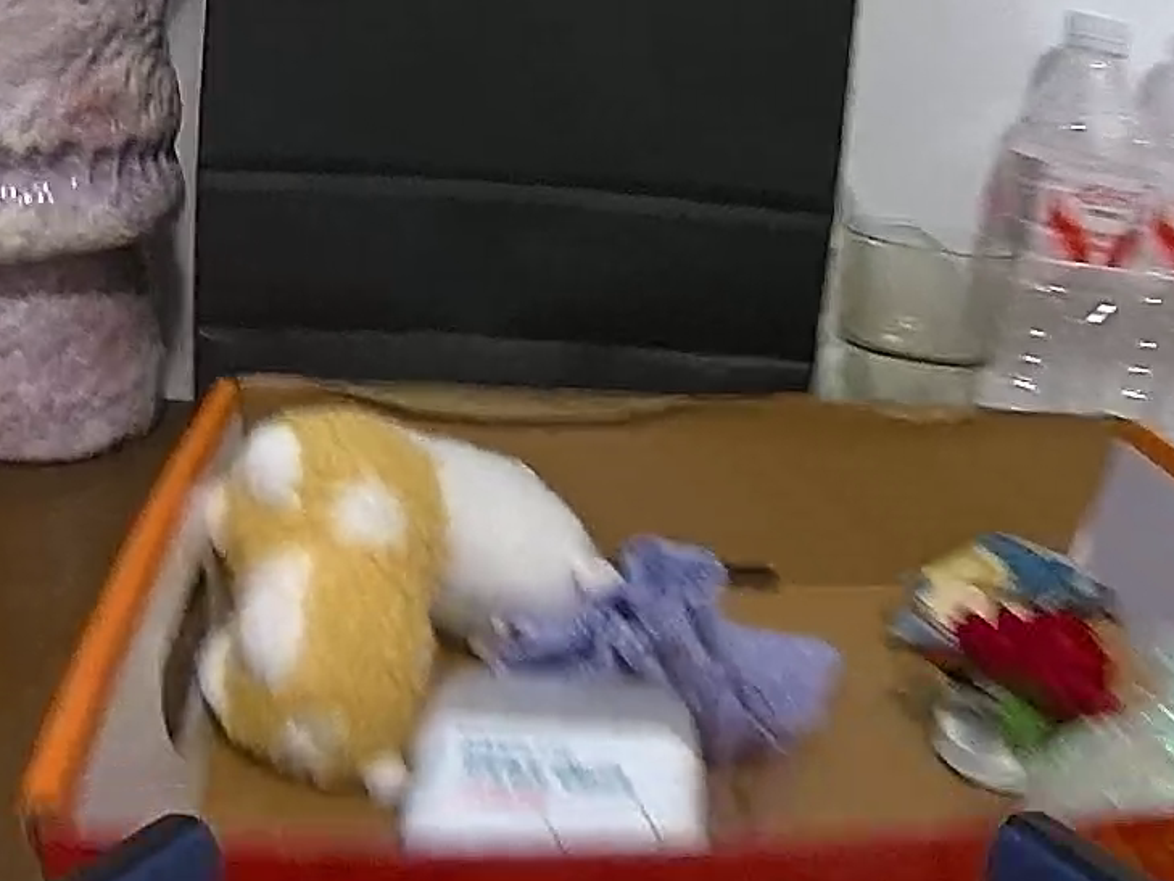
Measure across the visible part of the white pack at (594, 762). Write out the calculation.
Physical size ≈ 6.5 cm
Endpoints: (409, 762), (704, 762)
Size in the image = 704 - 409 = 295 px
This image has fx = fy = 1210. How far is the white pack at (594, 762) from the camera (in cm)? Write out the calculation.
Distance from the camera = focal length · physical size / size in the image = 1210 · 6.5 / 295 = 26.7 cm
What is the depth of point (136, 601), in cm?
25.5
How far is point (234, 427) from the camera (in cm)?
37.6
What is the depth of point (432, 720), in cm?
27.2
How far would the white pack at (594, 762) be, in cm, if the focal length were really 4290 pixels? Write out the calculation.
Distance from the camera = focal length · physical size / size in the image = 4290 · 6.5 / 295 = 94.5 cm
